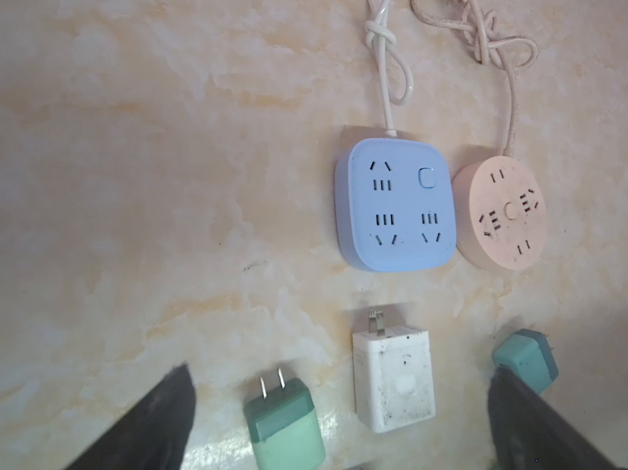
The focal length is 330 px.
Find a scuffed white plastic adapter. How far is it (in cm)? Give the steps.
Location: (391, 381)
Opposite edges: (353, 373), (431, 366)
Span in the image = √((431 - 353)² + (373 - 366)²) = 78 px
True span ≈ 5.8 cm
Depth = focal length × true span / span in the image = 330 × 5.8 / 78 = 24.5 cm
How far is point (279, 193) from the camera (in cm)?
25.3
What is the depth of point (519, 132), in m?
0.38
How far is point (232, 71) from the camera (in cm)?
25.5
